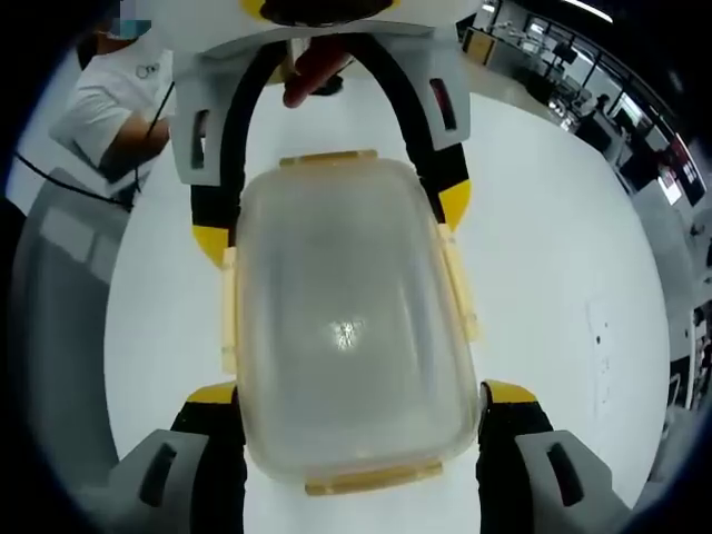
Prompt: In this picture, how far from the camera is point (467,135)?
(a) 0.010 meters (b) 0.042 meters (c) 0.087 meters (d) 0.020 meters
Response: c

Prompt: Say the depth of point (276,213).
(a) 0.149 meters (b) 0.080 meters (c) 0.043 meters
Response: a

Prompt: camera distance: point (462,306) less than point (518,294)?
(a) No (b) Yes
Response: b

Prompt: What's the spatial distance between point (467,135) and point (276,213)?
(a) 0.068 meters (b) 0.020 meters (c) 0.037 meters (d) 0.125 meters
Response: d

Prompt: Between point (491,189) and point (215,381), what's closest to the camera?
(a) point (215,381) (b) point (491,189)
Response: a

Prompt: How far from the camera would you say point (196,201) is?
(a) 0.090 meters (b) 0.191 meters
Response: a

